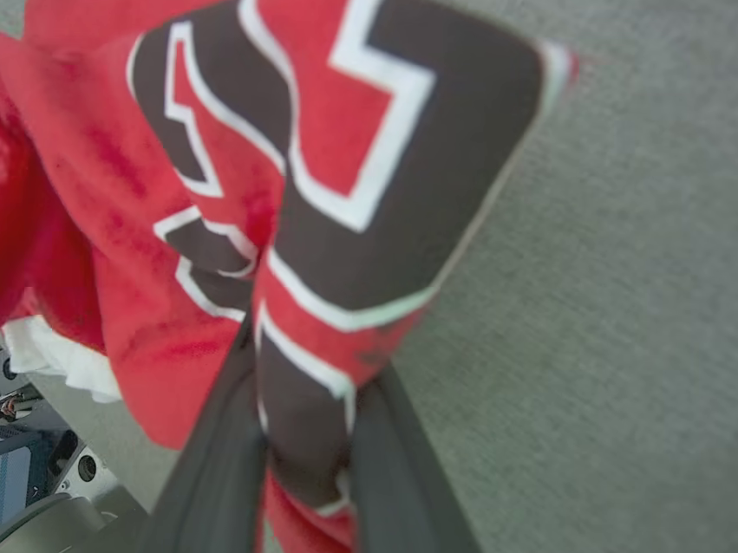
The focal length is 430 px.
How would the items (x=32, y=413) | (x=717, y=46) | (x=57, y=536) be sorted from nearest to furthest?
(x=717, y=46), (x=57, y=536), (x=32, y=413)

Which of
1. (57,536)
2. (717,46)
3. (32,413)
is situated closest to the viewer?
(717,46)

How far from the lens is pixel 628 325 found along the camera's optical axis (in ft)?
0.406

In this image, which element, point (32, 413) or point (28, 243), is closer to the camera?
point (28, 243)

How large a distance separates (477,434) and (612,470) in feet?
0.116

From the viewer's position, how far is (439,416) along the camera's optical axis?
13.5 cm

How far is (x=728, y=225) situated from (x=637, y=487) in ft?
0.238

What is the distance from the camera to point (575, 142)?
125mm

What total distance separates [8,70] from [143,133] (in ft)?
0.169

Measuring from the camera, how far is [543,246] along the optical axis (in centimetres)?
12.7

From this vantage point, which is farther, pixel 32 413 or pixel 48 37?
pixel 32 413

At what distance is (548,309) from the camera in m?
0.127

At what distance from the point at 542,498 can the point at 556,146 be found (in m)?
0.100

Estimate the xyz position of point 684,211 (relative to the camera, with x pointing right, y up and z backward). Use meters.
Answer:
(0.081, 0.017, -0.121)

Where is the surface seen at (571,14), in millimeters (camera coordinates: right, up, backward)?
(57, 74, -125)

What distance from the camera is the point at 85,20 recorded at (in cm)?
13.7

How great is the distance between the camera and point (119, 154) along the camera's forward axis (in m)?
0.116

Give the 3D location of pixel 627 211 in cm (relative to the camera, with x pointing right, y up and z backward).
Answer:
(6.8, 1.8, -12.3)

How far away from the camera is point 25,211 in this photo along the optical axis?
0.129m

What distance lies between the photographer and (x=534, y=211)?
12.7 cm

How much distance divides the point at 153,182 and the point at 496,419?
12.2cm

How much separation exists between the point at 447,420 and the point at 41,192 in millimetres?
155
